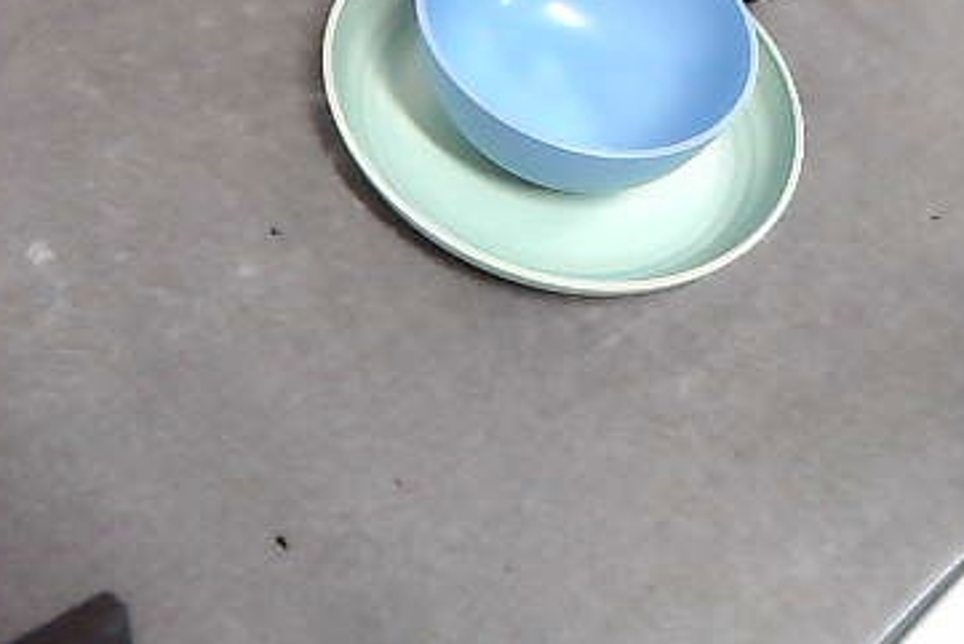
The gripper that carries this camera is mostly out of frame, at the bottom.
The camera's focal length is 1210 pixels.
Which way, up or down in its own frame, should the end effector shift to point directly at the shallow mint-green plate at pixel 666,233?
down

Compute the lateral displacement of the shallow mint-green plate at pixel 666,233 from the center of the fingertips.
right: 3.2 cm

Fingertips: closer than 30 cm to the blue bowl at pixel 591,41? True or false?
false

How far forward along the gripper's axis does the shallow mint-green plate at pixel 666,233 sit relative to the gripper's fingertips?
36.8 cm

